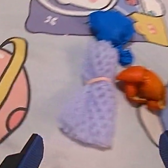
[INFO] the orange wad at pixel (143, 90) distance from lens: 23.4 cm
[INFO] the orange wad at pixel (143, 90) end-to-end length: 7.0 cm
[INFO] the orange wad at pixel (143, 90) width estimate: 4.9 cm
